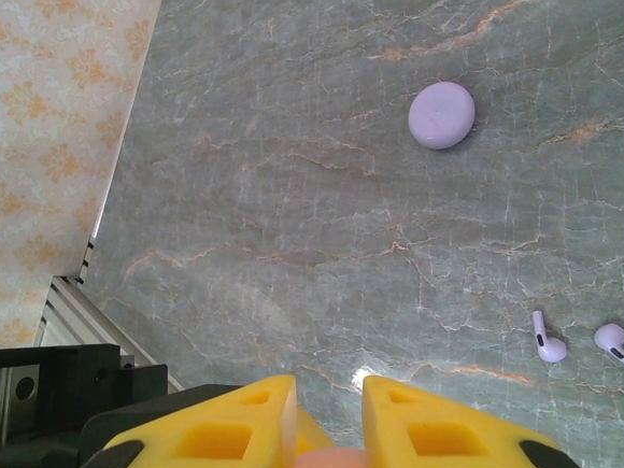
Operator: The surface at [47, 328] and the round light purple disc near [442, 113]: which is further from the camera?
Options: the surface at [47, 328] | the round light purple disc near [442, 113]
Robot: the surface at [47, 328]
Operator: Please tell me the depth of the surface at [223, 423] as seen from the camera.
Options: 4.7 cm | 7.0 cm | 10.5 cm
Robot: 7.0 cm
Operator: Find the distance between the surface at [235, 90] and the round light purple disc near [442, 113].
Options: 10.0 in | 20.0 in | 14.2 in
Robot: 10.0 in
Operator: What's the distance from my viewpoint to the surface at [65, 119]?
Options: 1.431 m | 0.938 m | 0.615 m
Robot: 0.615 m
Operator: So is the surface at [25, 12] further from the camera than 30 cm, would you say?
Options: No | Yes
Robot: Yes
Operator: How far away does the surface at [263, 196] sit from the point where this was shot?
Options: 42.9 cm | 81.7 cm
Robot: 42.9 cm
